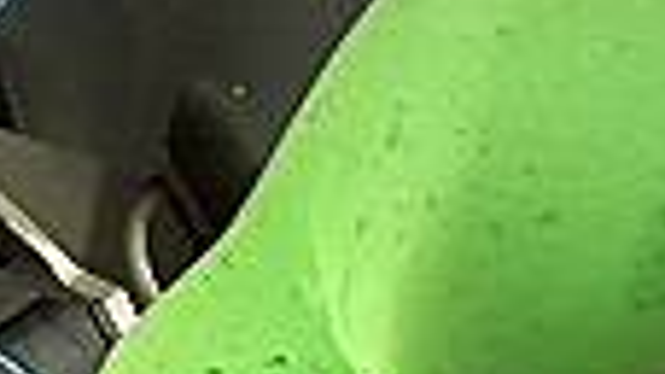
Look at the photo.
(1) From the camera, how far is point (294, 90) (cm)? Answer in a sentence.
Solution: In camera coordinates, point (294, 90) has a depth of 31.4 cm.
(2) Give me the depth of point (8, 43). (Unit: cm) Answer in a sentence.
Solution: In this image, the depth of point (8, 43) is roughly 45.7 cm.
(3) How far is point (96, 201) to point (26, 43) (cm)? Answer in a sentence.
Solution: Taking depth into account, point (96, 201) and point (26, 43) are 26.5 cm apart.
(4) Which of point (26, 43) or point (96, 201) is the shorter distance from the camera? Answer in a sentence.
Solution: Of point (26, 43) and point (96, 201), the one in front from the camera's view is point (96, 201).
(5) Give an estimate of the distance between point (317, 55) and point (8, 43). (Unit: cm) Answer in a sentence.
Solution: The actual distance between point (317, 55) and point (8, 43) is close to 33.1 cm.
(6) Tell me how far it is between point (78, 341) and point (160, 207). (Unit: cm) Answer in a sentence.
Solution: The vector from point (78, 341) to point (160, 207) has a length of 8.3 cm.
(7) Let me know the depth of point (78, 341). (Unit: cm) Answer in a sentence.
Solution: The estimated depth of point (78, 341) from the camera is 27.1 cm.
